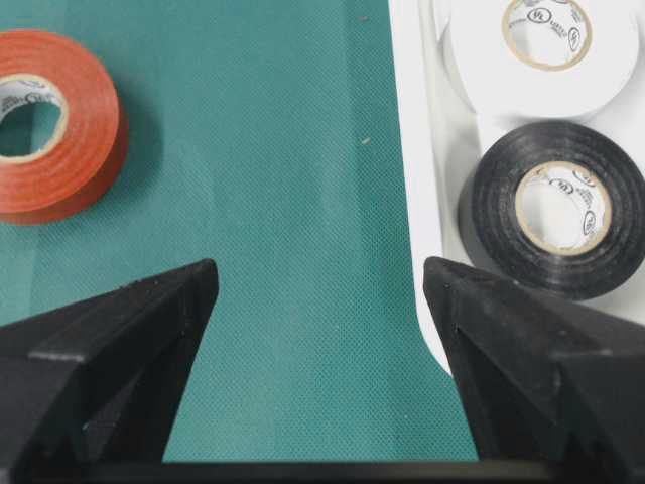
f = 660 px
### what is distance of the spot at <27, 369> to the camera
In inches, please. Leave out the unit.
3

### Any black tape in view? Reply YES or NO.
YES.

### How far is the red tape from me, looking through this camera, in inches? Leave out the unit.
10

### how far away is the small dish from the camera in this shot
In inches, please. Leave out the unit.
No small dish visible.

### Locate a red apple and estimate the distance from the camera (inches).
Not in frame.

